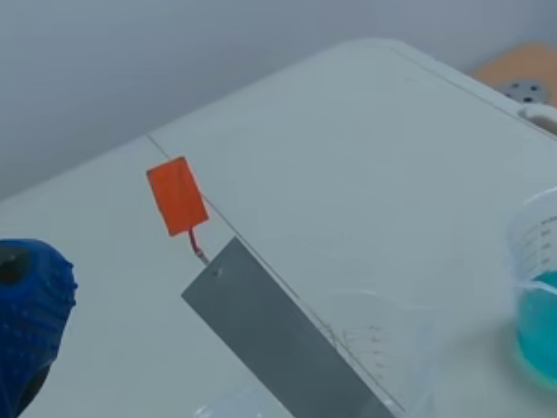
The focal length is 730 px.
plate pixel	<280, 350>
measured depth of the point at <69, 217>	624 mm.
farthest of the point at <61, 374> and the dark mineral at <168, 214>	Not in view.
